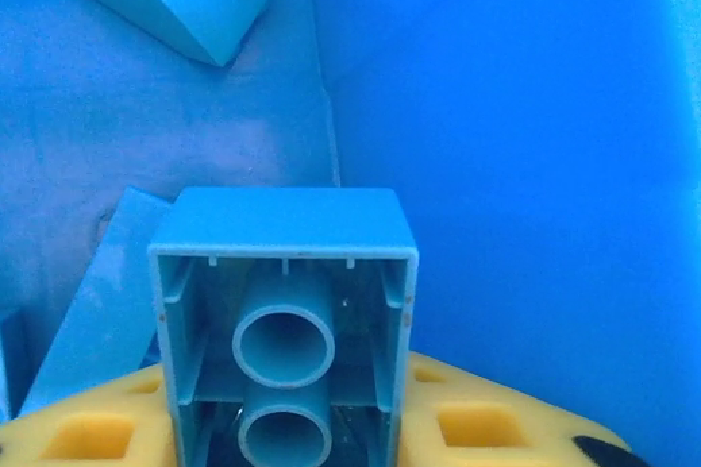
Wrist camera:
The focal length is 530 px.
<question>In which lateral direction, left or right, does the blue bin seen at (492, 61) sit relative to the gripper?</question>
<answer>right</answer>
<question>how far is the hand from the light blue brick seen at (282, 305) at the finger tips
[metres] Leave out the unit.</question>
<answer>0.033</answer>
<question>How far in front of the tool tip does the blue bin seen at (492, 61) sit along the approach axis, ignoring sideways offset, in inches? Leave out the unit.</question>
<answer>0.6</answer>
